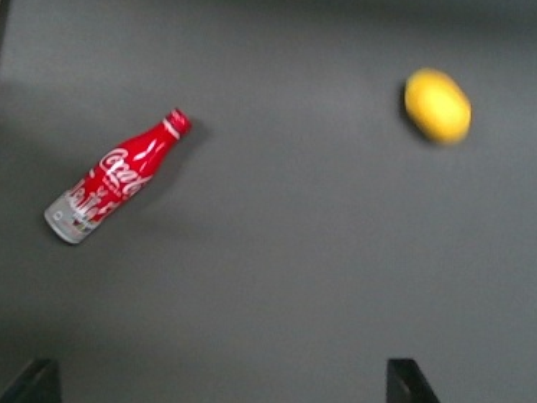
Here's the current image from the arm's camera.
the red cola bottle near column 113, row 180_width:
2.2 inches
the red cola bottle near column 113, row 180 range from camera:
23.7 inches
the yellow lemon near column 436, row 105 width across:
3.4 inches
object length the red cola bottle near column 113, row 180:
7.6 inches
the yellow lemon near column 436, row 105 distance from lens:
23.3 inches
